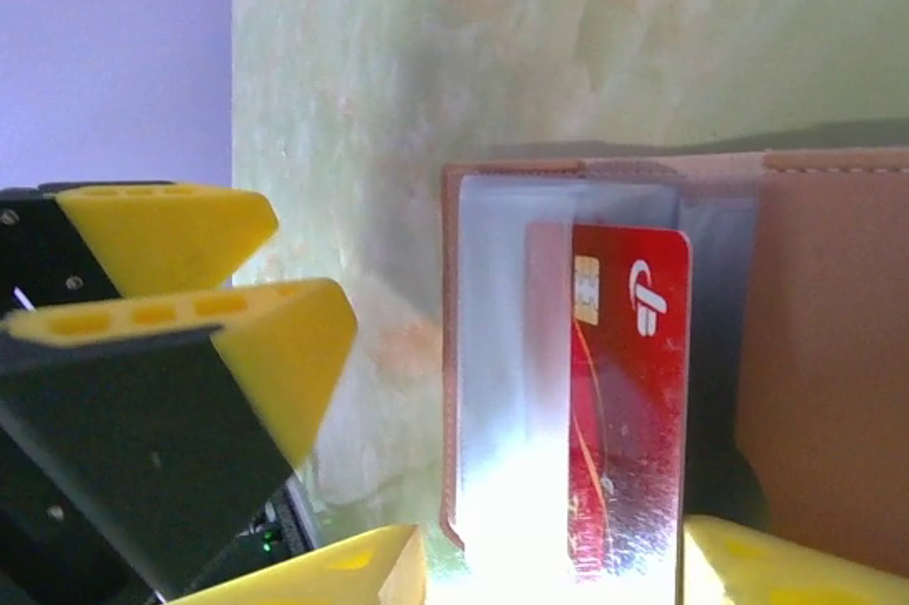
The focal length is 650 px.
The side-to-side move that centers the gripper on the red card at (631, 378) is 1.3 cm right.
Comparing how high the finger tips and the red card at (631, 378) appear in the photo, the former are lower.
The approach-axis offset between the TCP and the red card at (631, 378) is 1.9 cm.
